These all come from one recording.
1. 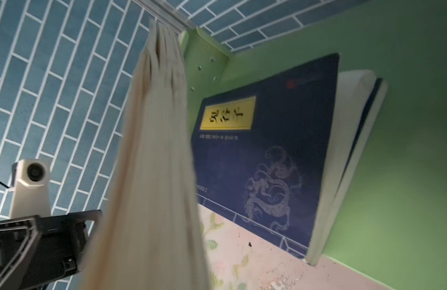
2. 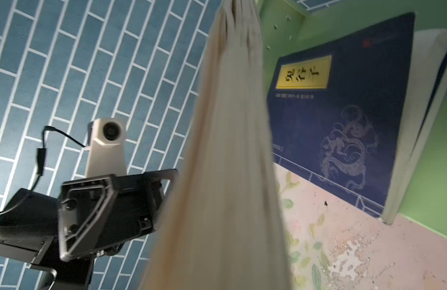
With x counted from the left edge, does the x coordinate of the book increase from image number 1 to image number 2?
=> yes
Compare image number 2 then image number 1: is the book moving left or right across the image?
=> left
